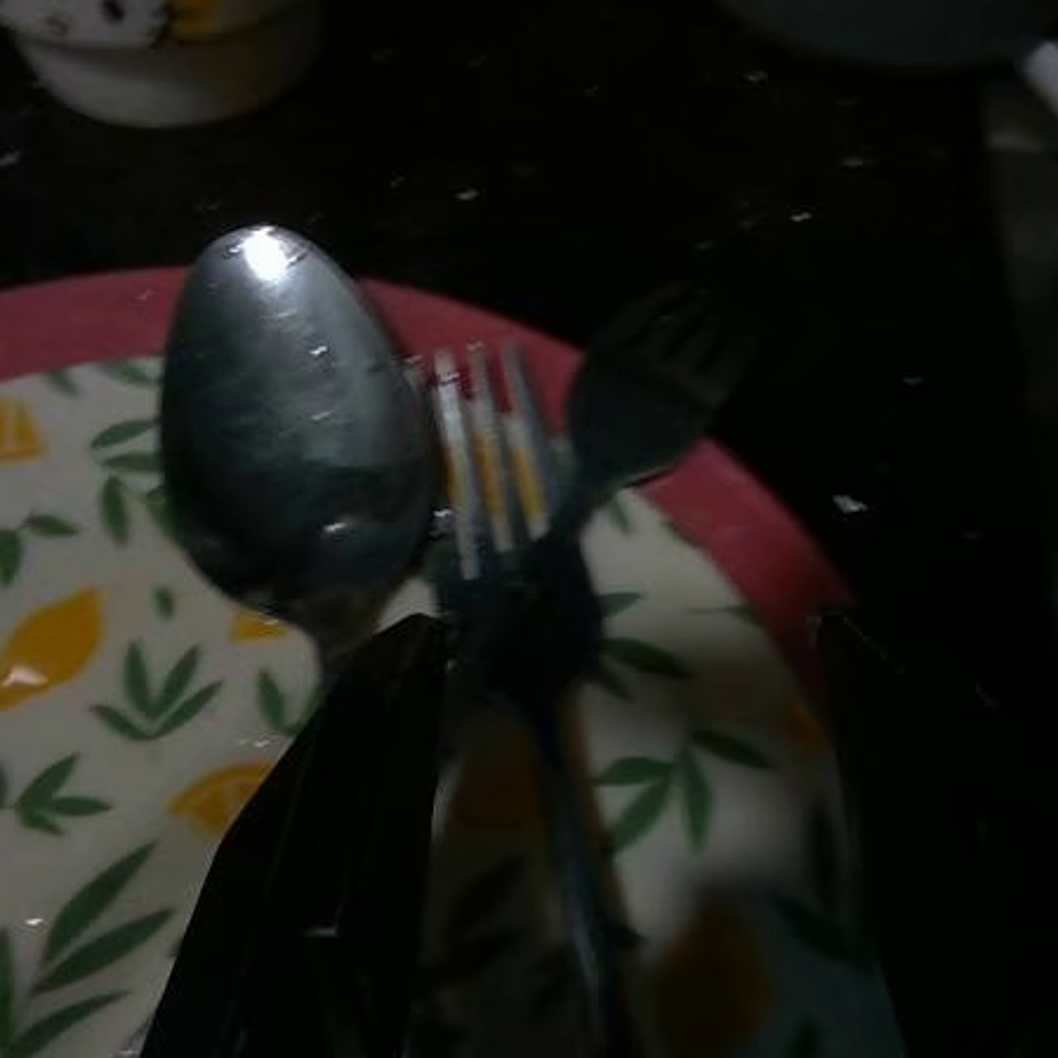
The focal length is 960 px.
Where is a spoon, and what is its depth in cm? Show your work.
Location: (295, 430)
Edge pixels: (167, 342), (422, 533)
Span in pixels = sqrt((422 - 167)**2 + (533 - 342)**2) = 319 px
True span ~ 4.8 cm
Distance from the camera = focal length * true span / span in pixels = 960 * 4.8 / 319 = 14.4 cm
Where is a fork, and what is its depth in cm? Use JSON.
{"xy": [663, 368], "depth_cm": 16.3}
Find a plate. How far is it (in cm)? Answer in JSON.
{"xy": [45, 717], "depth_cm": 13.0}
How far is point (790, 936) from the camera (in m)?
0.118
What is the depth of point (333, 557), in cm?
13.7
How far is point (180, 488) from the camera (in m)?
0.139
